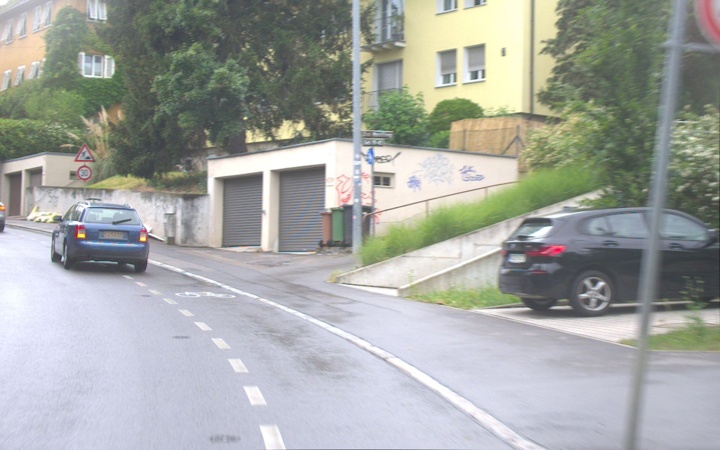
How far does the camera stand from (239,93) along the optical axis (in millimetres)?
40735

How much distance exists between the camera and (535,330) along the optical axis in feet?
50.8

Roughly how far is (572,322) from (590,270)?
3.04ft

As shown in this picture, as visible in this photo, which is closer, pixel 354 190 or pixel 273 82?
pixel 354 190

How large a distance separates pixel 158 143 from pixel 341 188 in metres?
13.8

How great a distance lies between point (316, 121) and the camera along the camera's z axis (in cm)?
4801

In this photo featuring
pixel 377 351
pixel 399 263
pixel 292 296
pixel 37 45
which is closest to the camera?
pixel 377 351

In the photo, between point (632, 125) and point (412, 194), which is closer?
point (632, 125)

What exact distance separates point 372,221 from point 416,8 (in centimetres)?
2144

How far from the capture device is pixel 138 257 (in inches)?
1035

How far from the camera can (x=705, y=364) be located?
12013 mm

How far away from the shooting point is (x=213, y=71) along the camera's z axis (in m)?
40.5

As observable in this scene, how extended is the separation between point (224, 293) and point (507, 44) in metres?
27.1

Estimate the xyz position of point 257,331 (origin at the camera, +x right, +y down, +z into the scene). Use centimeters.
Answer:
(-122, 134, 1560)

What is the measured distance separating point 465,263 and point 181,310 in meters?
9.26

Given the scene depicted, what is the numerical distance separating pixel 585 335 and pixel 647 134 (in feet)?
24.9

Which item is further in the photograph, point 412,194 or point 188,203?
point 188,203

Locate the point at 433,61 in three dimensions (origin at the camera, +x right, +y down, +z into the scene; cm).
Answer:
(293, -611, 4979)

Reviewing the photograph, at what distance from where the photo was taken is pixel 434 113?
1684 inches

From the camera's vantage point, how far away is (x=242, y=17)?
4612 cm

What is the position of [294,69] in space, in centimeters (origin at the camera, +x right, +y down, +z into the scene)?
(-229, -544, 4669)

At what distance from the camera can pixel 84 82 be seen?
238ft

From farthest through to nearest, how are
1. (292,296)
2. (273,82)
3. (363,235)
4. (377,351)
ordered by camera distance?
(273,82)
(363,235)
(292,296)
(377,351)
